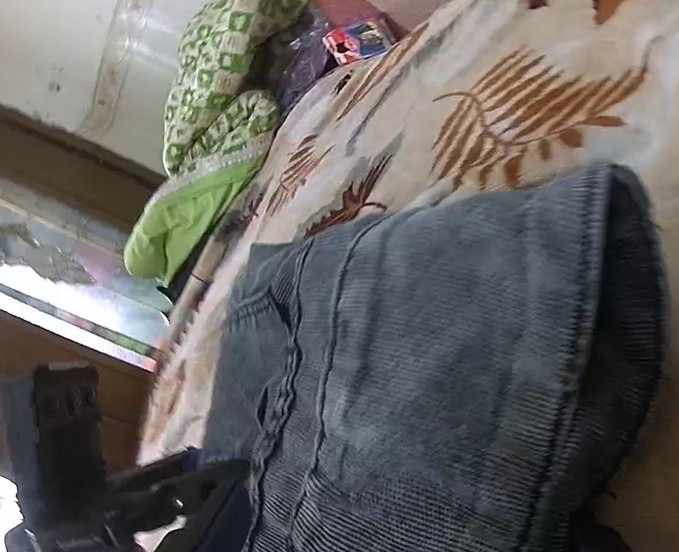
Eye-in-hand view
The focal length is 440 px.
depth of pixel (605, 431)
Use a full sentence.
The z-distance from the camera to pixel (605, 431) is 0.078 m.
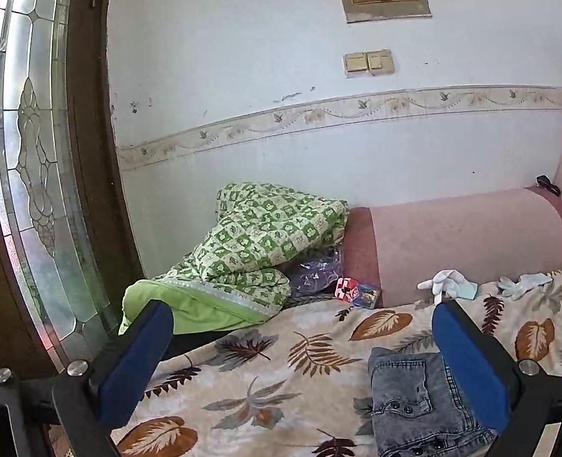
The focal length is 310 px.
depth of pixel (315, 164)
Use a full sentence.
The z-distance from the camera to pixel (315, 164) is 1.057 m.
